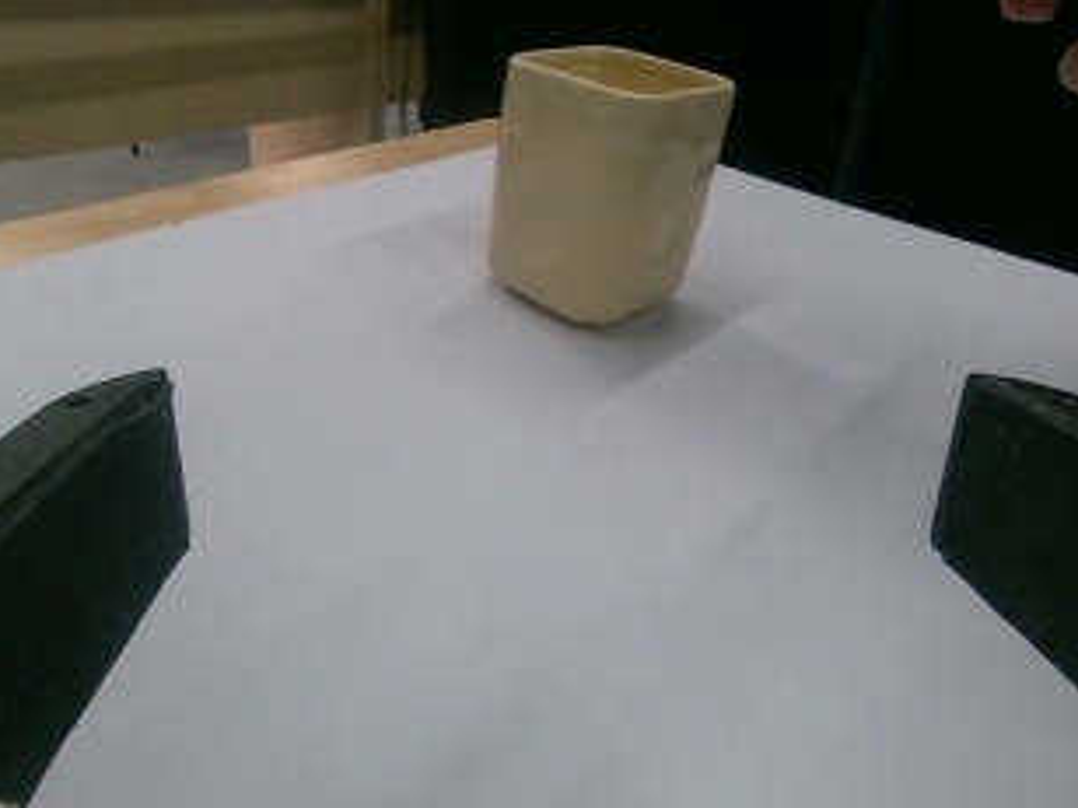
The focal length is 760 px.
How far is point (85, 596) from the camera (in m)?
0.073
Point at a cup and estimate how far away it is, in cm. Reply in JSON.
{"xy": [617, 117], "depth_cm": 30.6}
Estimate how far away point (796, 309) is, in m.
0.407
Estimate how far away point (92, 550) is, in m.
0.074
